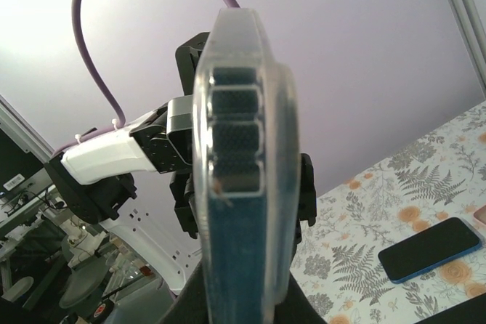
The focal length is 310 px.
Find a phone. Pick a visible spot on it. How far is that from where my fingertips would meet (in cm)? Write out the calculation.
Where the fingertips would meet: at (245, 263), depth ≈ 9.5 cm
Phone: at (449, 240), depth ≈ 49.5 cm
Forward = object depth - fingertip depth = 49.5 - 9.5 = 40.0 cm
Right of the fingertips ≈ 33.4 cm
Down from the fingertips ≈ 10.6 cm
Distance = sqrt(forward^2 + right^2 + down^2) = sqrt(40.0^2 + 33.4^2 + 10.6^2) = 53.2 cm
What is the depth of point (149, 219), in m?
0.528
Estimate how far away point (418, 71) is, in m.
0.755
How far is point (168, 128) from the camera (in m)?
0.294
